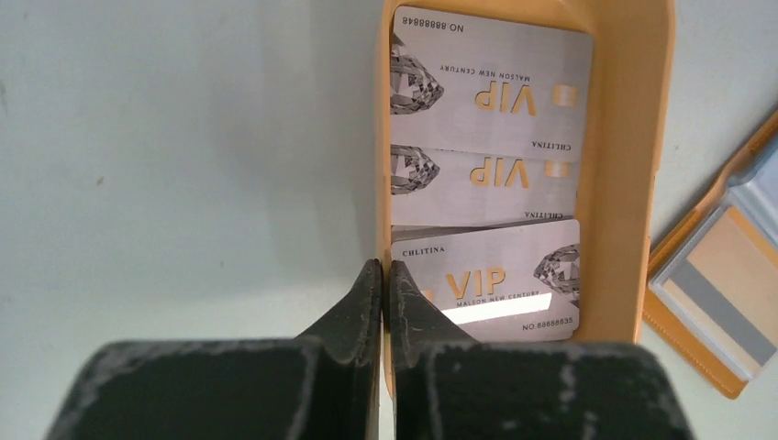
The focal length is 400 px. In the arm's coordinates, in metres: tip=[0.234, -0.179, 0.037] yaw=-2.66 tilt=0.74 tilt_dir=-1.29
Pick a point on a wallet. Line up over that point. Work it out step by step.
Wallet: pixel (711, 292)
Spot straight below the gripper: (375, 250)
Error right in the picture: about 0.174 m
Error up in the picture: about -0.028 m
Picture right, in the arm's axes = (cos(yaw), sin(yaw)) = (cos(-2.66), sin(-2.66)) = (-0.886, -0.463)
Picture up, in the arm's axes = (-sin(yaw), cos(yaw)) = (0.463, -0.886)
Move = error right * picture right + error up * picture up = 0.174 * (-0.886, -0.463) + (-0.028) * (0.463, -0.886) = (-0.167, -0.056) m
Goal = tip + move = (0.234, -0.179) + (-0.167, -0.056) = (0.067, -0.235) m
Length of the move = sqrt((-0.167)^2 + (-0.056)^2) = 0.176 m
Already lined up (within 0.02 m)? 0.176 >= 0.02, so no
